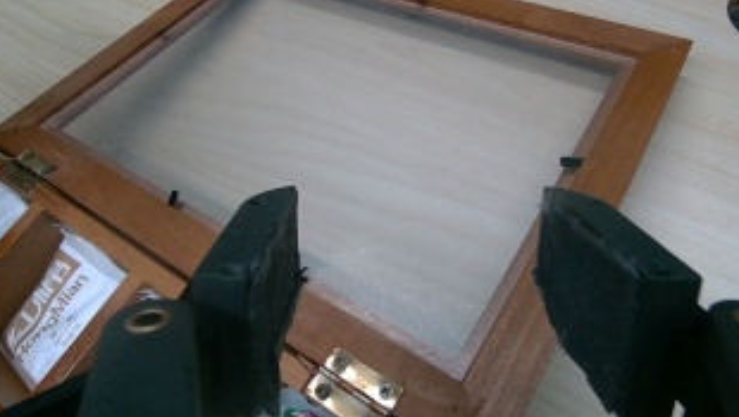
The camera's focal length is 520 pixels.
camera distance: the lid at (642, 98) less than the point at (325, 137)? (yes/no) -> Yes
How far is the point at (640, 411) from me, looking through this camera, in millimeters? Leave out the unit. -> 74
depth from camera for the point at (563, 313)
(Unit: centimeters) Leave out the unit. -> 9.0
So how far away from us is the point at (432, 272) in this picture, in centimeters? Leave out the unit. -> 21.1
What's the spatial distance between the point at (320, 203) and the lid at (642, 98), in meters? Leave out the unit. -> 0.141
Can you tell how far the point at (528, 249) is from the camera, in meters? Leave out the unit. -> 0.171
